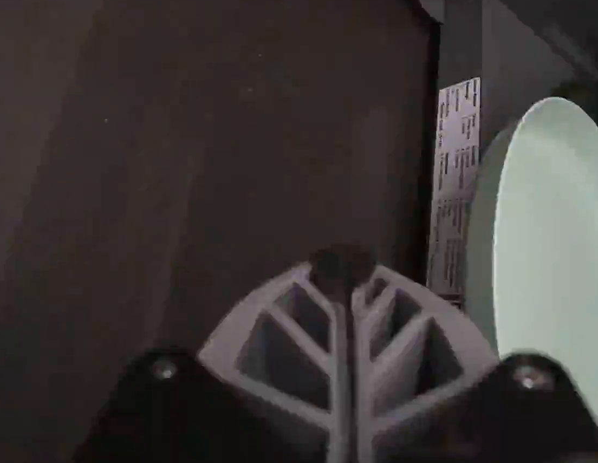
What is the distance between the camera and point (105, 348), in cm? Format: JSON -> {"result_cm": 18.5}
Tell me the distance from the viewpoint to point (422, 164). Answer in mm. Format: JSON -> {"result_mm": 290}
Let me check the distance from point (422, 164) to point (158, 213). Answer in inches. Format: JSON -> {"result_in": 6.1}
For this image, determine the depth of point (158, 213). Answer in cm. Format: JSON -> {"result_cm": 19.9}
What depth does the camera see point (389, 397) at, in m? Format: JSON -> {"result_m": 0.082}
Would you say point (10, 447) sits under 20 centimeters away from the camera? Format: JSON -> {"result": true}
